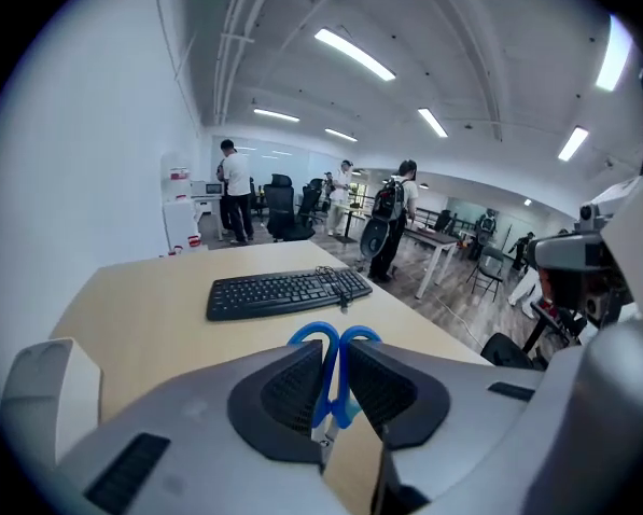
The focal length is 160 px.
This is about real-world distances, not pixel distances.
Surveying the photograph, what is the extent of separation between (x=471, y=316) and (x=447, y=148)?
14.365 ft

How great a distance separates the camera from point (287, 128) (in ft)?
14.381

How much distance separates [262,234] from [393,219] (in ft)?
8.414

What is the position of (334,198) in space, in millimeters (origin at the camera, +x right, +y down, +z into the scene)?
(261, -1226, 3283)

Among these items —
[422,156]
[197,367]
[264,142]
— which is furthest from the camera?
[264,142]

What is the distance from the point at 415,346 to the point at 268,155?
18.886ft

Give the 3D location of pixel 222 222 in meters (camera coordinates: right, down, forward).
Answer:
(-1.957, -0.693, 2.950)

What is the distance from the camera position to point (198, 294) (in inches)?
14.70

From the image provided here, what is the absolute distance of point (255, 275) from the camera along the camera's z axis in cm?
45.6

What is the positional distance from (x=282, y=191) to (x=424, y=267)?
276.8 cm

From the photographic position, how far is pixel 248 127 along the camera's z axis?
3849mm

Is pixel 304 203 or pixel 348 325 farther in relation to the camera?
pixel 304 203

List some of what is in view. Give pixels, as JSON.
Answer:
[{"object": "blue-handled scissors", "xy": [333, 347]}]

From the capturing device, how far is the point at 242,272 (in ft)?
1.663

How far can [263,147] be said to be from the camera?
14.274ft

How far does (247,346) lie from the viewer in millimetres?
273

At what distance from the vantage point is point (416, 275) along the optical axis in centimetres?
240.2

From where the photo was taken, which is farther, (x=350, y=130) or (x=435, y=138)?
(x=350, y=130)
